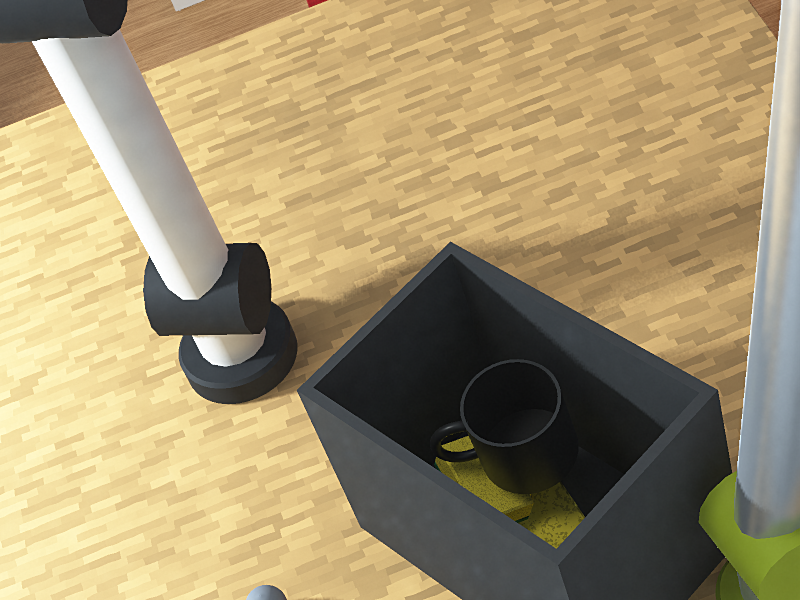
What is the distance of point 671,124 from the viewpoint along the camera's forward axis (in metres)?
1.94

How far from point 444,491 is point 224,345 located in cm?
43.3

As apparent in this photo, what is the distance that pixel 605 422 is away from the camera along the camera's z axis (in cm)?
160.5

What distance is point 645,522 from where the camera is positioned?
4.706 ft

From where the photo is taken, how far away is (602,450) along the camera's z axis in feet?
5.43

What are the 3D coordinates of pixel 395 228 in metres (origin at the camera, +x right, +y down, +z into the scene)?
(-0.005, -0.078, 1.935)

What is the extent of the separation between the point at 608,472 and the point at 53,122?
0.90 meters

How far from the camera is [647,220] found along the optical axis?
1.86 m

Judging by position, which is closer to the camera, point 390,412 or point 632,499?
point 632,499

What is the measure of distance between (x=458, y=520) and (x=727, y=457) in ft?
0.77

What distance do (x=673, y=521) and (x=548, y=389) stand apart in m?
0.18

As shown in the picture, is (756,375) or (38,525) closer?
(756,375)

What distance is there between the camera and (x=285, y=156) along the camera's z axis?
2.05 m

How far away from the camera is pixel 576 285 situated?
1.82m

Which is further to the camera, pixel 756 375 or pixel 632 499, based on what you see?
pixel 632 499

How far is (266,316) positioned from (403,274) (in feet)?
0.57

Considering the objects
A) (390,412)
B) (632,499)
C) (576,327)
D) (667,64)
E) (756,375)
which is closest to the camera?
(756,375)

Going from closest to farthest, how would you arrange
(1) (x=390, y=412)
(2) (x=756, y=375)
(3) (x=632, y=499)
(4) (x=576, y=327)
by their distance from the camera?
(2) (x=756, y=375), (3) (x=632, y=499), (4) (x=576, y=327), (1) (x=390, y=412)

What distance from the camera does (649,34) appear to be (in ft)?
6.68

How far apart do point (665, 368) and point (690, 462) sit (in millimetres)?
79

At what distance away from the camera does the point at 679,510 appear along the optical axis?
1.47 meters

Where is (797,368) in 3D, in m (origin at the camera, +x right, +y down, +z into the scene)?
(0.283, 0.049, 1.261)

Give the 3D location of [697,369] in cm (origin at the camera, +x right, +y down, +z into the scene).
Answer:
(28.8, 6.7, 171.8)
